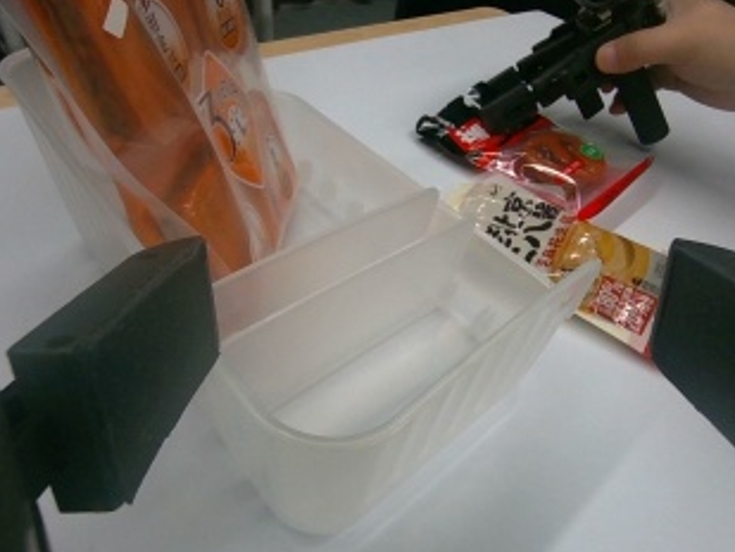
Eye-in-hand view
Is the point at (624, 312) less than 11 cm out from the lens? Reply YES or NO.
NO
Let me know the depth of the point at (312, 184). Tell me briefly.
Estimated at 32.2 cm.
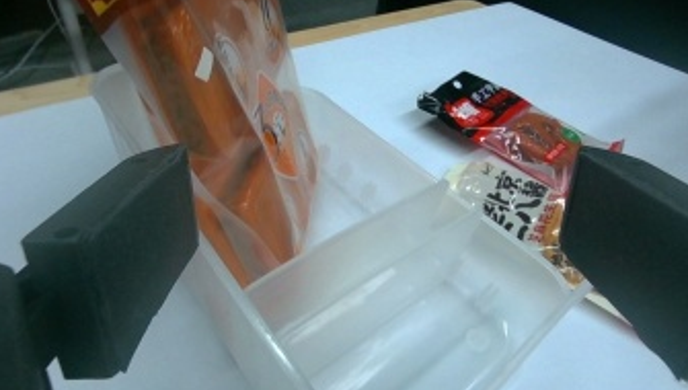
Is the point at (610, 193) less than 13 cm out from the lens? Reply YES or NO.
YES
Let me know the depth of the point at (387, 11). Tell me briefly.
Estimated at 161.7 cm.
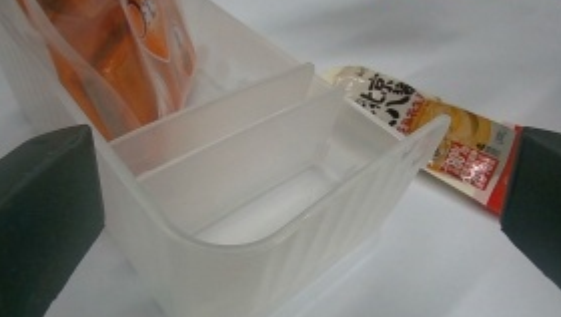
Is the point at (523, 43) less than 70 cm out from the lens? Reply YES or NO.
YES
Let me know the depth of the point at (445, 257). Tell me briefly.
Estimated at 24.1 cm.
